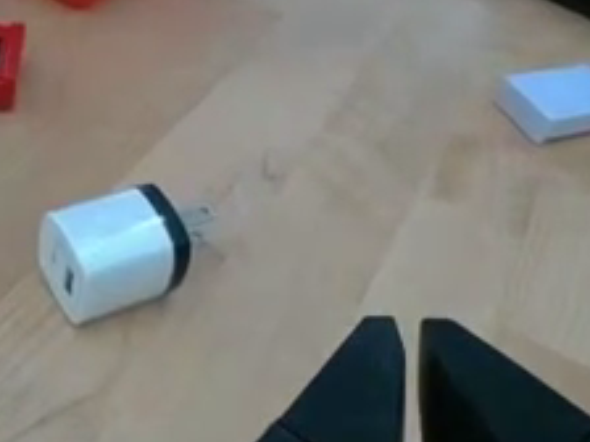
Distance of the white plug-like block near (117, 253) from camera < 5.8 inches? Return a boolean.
False
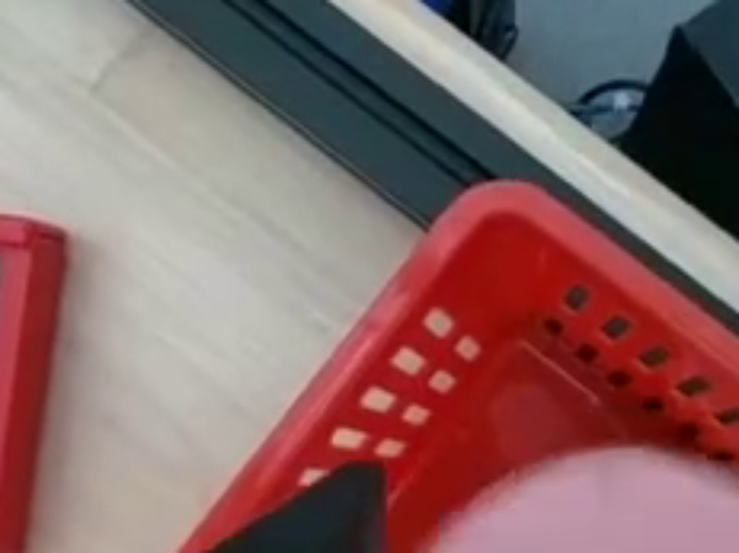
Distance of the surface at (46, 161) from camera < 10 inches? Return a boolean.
True
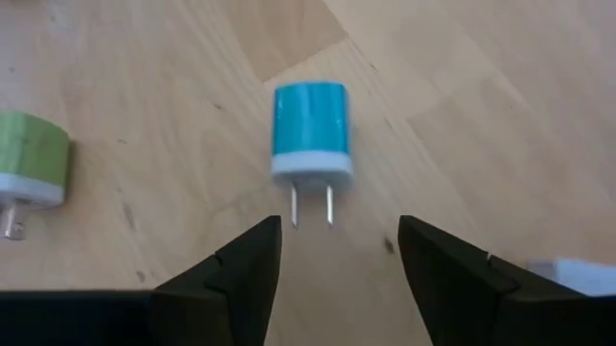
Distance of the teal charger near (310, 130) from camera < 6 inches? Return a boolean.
True
